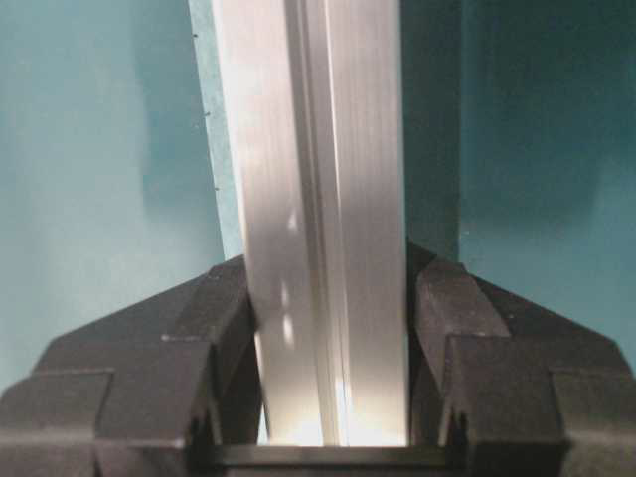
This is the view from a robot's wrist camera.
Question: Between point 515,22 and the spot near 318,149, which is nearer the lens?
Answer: The spot near 318,149

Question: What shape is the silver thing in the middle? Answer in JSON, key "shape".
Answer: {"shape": "long and straight"}

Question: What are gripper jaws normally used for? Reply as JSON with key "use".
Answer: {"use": "grasping and holding objects"}

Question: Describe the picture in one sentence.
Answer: A long, shiny silver piece stands between two dark gripper jaws, with blue-green surfaces behind it.

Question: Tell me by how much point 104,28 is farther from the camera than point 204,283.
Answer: 1.6 inches

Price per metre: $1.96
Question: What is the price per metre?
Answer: The price is $1.96 per metre.

